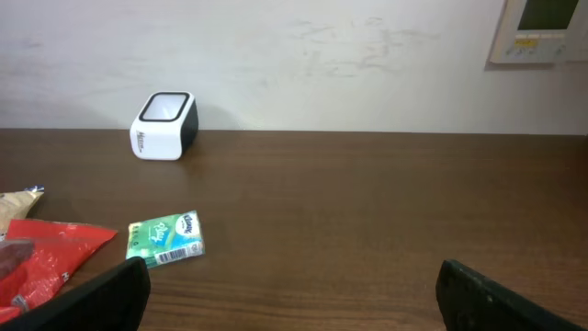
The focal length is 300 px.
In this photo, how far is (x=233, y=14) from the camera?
534mm

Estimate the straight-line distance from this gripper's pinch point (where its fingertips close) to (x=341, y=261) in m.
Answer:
0.239

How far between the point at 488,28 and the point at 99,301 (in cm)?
66.3

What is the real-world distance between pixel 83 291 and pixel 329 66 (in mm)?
561

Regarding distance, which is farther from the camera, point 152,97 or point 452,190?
point 152,97

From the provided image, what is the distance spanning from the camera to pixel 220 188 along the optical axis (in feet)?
1.455

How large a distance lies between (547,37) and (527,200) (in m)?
0.322

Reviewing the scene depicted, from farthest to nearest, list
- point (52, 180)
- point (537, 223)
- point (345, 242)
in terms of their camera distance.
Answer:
1. point (52, 180)
2. point (537, 223)
3. point (345, 242)

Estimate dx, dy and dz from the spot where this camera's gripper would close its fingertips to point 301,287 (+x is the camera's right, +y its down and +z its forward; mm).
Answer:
(10, 85, 195)

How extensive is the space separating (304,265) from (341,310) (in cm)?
6.1

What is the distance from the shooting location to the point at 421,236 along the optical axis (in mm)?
350

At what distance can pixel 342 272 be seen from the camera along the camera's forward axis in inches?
12.01

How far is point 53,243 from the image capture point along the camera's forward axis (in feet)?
1.006

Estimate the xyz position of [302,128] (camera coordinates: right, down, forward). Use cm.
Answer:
(2.4, -7.7, 63.7)

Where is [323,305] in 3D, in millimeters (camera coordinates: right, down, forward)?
(30, 129, 272)

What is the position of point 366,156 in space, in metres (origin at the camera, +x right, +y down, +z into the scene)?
(0.133, -0.014, 0.530)

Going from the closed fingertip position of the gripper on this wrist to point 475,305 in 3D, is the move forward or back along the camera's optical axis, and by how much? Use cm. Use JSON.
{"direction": "back", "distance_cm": 1.9}

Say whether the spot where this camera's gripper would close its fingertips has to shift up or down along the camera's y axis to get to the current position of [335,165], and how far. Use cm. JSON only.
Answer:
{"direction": "up", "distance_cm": 3.2}

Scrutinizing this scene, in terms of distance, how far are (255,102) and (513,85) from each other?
0.504 metres

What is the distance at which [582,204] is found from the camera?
0.405m

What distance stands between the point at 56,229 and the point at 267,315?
0.262 metres

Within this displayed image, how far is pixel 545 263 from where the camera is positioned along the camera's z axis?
1.031 ft

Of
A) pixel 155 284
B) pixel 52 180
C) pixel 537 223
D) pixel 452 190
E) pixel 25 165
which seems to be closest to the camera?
pixel 155 284

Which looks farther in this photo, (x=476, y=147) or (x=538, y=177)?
(x=476, y=147)

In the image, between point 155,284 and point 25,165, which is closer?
point 155,284

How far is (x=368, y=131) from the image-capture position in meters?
0.628

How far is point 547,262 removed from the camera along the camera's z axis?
12.42 inches
